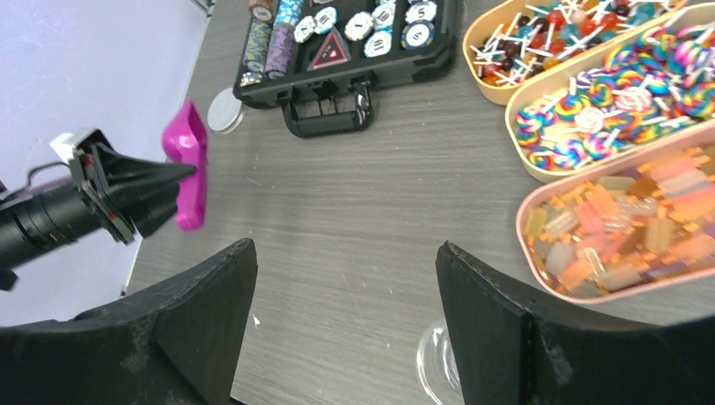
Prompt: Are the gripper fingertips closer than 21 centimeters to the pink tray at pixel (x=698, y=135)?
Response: no

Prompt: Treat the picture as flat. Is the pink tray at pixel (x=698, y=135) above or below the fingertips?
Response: In the picture, the pink tray at pixel (x=698, y=135) is above the fingertips.

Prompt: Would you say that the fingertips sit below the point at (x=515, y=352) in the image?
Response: No.

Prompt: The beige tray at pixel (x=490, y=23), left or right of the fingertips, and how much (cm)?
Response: That's 15.3 centimeters right.

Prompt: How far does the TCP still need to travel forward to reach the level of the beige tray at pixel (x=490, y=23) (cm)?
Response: Roughly 32.3 centimeters ahead of the tips.

